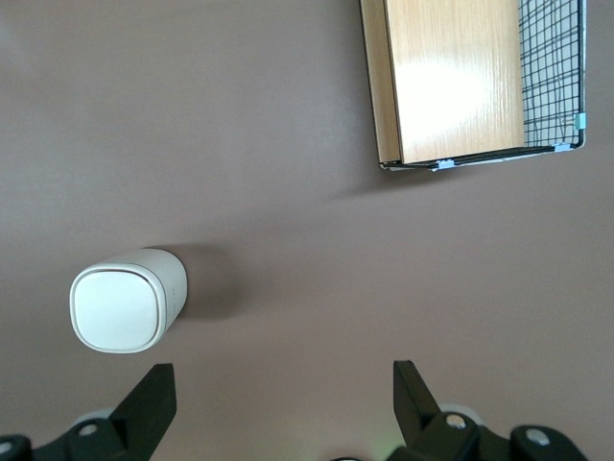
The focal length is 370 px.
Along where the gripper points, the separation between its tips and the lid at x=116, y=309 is 342 mm.
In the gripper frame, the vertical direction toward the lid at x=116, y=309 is down.
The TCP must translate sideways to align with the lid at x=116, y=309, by 262 mm to the left.
